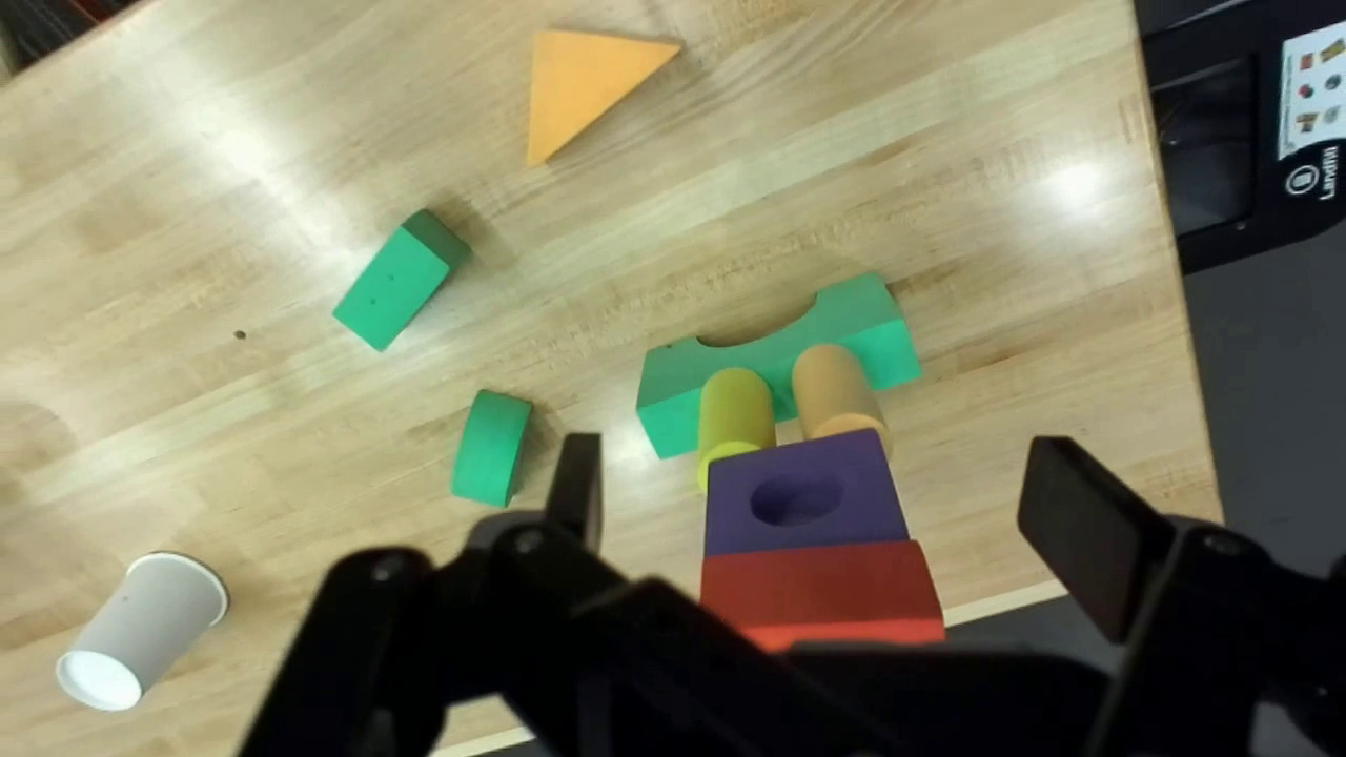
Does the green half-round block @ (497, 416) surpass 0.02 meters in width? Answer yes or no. yes
